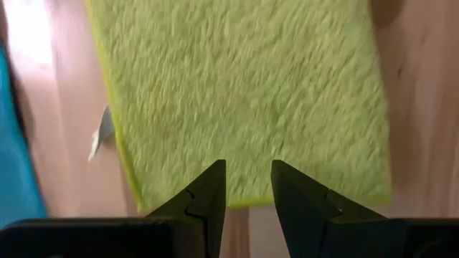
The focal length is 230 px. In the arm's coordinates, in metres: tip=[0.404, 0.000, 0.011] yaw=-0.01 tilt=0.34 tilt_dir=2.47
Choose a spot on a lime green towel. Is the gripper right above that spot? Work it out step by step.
Lime green towel: pixel (242, 79)
Where the gripper would land: (258, 162)
Offset right in the image ≈ -0.008 m
Offset up in the image ≈ 0.043 m
Image right, in the arm's axes = (cos(yaw), sin(yaw)) = (cos(-0.01), sin(-0.01)) = (1.000, -0.010)
Image up, in the arm's axes = (-sin(yaw), cos(yaw)) = (0.010, 1.000)
Move = offset right × image right + offset up × image up = -0.008 × (1.000, -0.010) + 0.043 × (0.010, 1.000) = (-0.008, 0.043) m
New position = tip + move = (0.404, 0.000) + (-0.008, 0.043) = (0.396, 0.043) m
Length of the move = √((-0.008)² + 0.043²) = 0.044 m
Lined up (within 0.02 m)? 0.044 ≥ 0.02, so no
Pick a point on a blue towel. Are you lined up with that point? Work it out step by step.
Blue towel: pixel (21, 203)
Where the gripper would land: (258, 162)
Offset right in the image ≈ -0.184 m
Offset up in the image ≈ -0.047 m
Image right, in the arm's axes = (cos(yaw), sin(yaw)) = (cos(-0.01), sin(-0.01)) = (1.000, -0.010)
Image up, in the arm's axes = (-sin(yaw), cos(yaw)) = (0.010, 1.000)
Move = offset right × image right + offset up × image up = -0.184 × (1.000, -0.010) + (-0.047) × (0.010, 1.000) = (-0.184, -0.045) m
New position = tip + move = (0.404, 0.000) + (-0.184, -0.045) = (0.220, -0.045) m
Length of the move = √((-0.184)² + (-0.045)²) = 0.189 m
Lined up (within 0.02 m)? 0.189 ≥ 0.02, so no
